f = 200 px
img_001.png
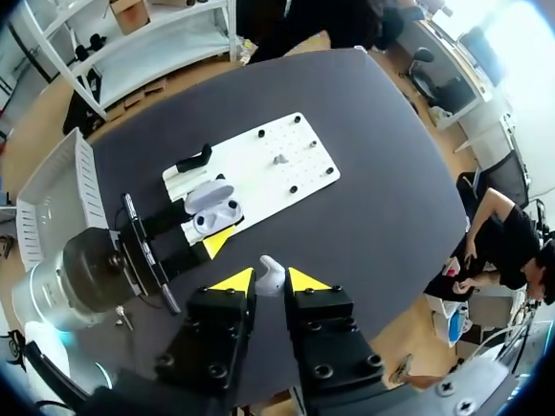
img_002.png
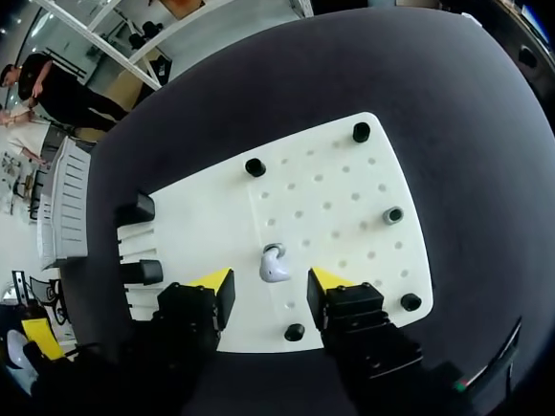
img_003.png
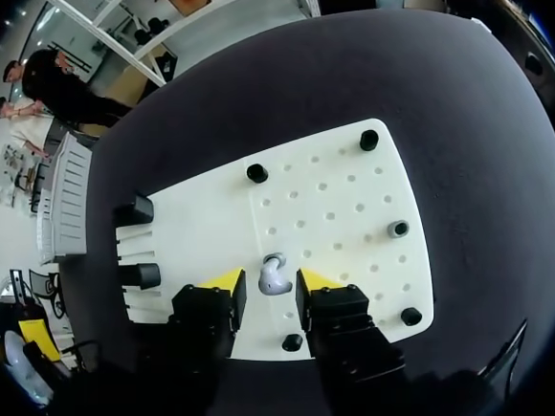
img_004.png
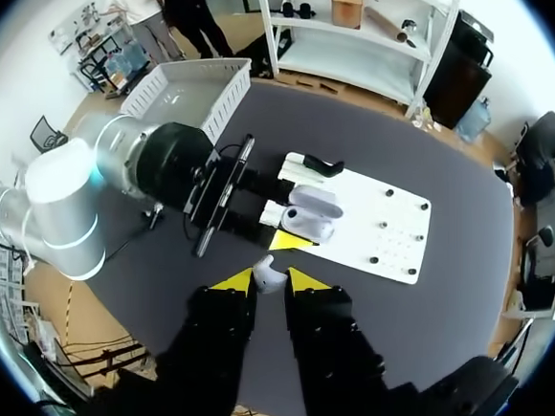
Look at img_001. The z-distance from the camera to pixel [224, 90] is 37.9 cm.
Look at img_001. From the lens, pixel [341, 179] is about 37.4 cm away.
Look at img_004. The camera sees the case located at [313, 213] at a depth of 16.8 cm.
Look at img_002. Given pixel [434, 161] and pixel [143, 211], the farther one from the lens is pixel [143, 211].
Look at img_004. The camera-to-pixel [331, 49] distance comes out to 129.8 cm.
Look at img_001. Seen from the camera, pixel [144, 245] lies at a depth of 16.5 cm.
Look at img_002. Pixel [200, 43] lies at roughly 114.9 cm from the camera.
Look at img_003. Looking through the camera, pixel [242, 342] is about 12.9 cm away.
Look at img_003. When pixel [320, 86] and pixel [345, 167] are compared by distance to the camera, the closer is pixel [345, 167].
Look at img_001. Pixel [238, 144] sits 35.5 cm from the camera.
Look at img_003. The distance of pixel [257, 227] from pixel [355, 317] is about 8.9 cm.
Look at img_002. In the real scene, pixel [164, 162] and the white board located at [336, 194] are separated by 17.8 cm, point to point.
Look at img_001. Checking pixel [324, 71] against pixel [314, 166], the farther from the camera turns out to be pixel [324, 71].
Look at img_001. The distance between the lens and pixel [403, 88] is 146.7 cm.
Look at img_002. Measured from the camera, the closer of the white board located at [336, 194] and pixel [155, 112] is the white board located at [336, 194].
